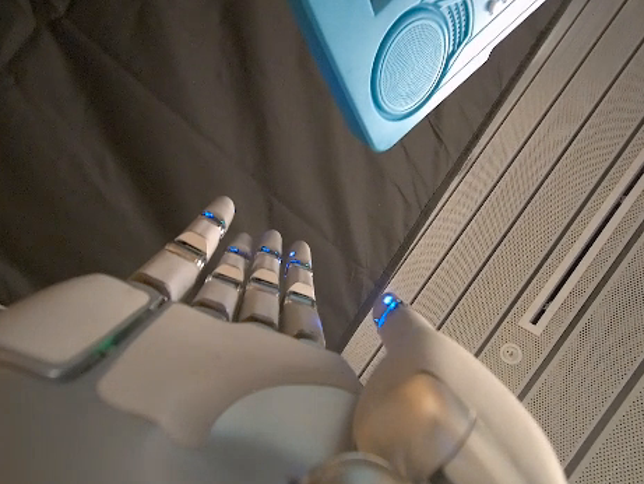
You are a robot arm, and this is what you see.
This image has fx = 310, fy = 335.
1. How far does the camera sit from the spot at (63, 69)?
0.401 metres.
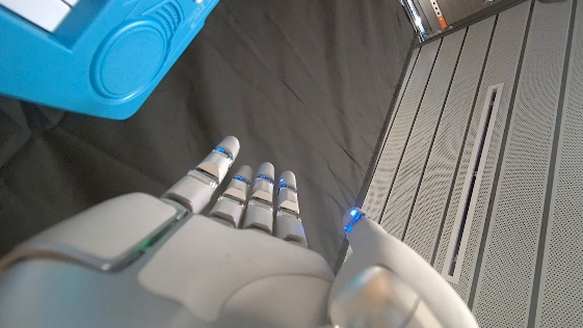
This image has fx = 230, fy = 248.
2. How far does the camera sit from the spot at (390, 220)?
1.430 metres.
